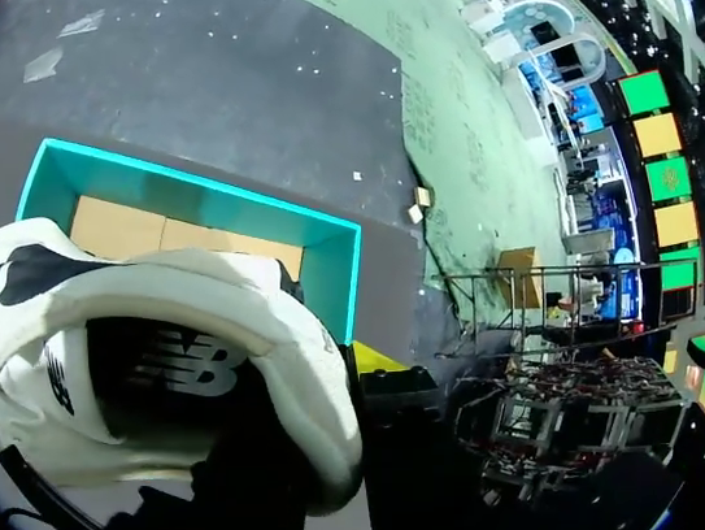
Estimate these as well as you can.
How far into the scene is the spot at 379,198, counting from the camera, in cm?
Maybe 162.1 cm.

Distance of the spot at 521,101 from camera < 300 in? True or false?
true

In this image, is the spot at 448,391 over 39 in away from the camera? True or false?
true

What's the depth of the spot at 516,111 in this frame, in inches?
162.7 in or so.

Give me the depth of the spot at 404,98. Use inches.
75.3 in from the camera.

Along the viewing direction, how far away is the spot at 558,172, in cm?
About 560.5 cm from the camera.

